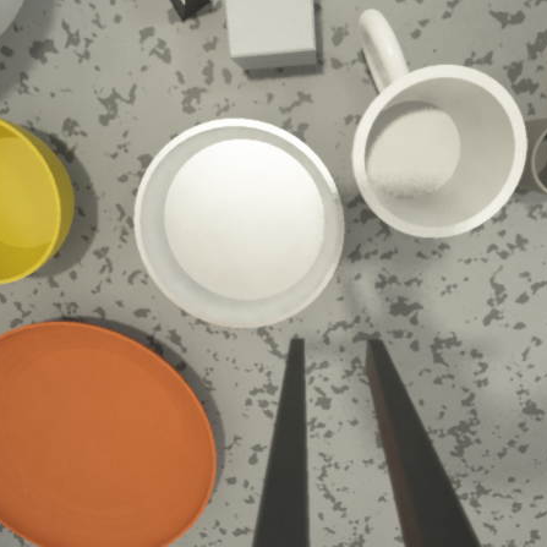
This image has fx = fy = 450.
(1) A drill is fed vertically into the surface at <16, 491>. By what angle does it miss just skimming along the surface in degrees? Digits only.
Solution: 60
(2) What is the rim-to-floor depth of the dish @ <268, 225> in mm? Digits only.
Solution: 22
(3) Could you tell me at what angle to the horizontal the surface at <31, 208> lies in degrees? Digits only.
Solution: 0
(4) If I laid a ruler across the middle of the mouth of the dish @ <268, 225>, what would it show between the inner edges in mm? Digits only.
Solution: 125
